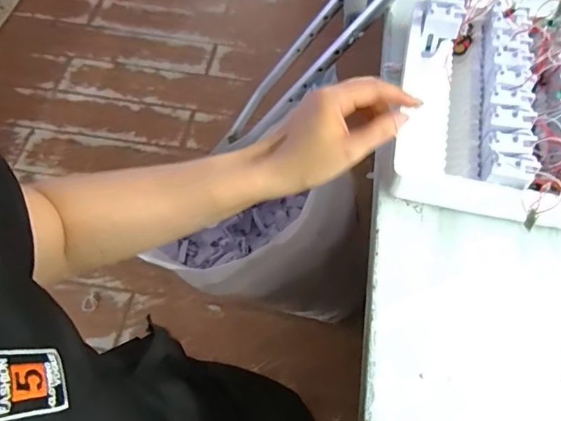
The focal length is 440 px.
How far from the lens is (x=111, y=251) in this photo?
40.0 cm

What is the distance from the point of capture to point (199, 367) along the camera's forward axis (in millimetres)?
536

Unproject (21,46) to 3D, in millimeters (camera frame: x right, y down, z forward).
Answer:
(-896, -565, 1653)

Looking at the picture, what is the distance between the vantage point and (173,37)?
164.1 cm

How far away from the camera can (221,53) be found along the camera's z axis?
5.165 ft

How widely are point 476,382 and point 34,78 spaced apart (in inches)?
65.93

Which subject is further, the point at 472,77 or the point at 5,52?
the point at 5,52

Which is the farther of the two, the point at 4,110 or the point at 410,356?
the point at 4,110

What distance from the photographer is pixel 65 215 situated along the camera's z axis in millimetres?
369

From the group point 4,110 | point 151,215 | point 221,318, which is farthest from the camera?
point 4,110

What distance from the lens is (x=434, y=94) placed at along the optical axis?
1.397ft

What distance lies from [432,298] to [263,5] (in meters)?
1.627

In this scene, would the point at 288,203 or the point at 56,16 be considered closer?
the point at 288,203

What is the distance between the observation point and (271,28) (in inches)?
69.95

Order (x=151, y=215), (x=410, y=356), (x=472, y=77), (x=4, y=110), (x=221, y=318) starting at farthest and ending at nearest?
(x=4, y=110)
(x=221, y=318)
(x=472, y=77)
(x=151, y=215)
(x=410, y=356)

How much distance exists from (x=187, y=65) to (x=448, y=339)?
56.95 inches

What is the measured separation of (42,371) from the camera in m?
0.222

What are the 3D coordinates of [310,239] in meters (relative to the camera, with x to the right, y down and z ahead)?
(0.055, 0.052, 0.761)

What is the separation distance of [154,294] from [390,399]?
920 millimetres

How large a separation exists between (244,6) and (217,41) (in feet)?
0.853

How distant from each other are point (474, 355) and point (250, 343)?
806 mm

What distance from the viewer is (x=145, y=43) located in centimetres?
164.2

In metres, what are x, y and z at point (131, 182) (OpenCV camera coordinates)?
(-0.125, -0.023, 0.386)
